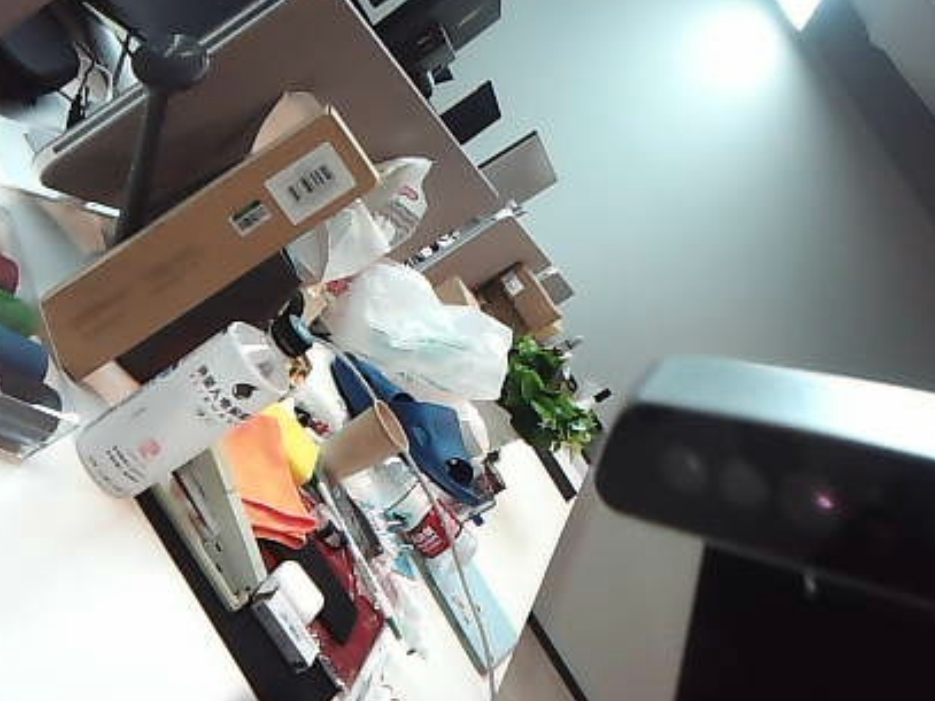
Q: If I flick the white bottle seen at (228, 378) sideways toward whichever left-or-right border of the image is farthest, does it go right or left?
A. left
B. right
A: B
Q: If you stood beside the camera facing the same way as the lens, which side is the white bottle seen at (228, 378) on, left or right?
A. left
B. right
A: A
